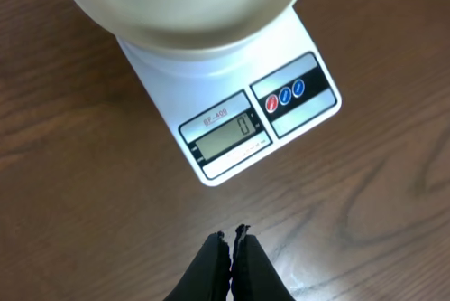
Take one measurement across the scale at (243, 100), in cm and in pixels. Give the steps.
Actual size ~ 15.0 cm
Edges: (162, 115), (306, 30)
Size in pixels = sqrt((306 - 162)**2 + (115 - 30)**2) = 167 px
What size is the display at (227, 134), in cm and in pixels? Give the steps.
Actual size ~ 5.3 cm
Edges: (200, 151), (251, 121)
Size in pixels = sqrt((251 - 200)**2 + (151 - 121)**2) = 59 px
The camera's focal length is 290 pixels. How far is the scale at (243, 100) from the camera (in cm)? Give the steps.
Depth = focal length * actual size / size in pixels = 290 * 15.0 / 167 = 26.0 cm
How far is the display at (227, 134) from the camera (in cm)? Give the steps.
Depth = focal length * actual size / size in pixels = 290 * 5.3 / 59 = 26.1 cm
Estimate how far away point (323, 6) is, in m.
0.29
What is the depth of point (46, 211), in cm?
25.8
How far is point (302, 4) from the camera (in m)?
0.29
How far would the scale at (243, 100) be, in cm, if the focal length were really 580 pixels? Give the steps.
Depth = focal length * actual size / size in pixels = 580 * 15.0 / 167 = 52.1 cm
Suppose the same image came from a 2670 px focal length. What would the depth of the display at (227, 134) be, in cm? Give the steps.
Depth = focal length * actual size / size in pixels = 2670 * 5.3 / 59 = 239.8 cm
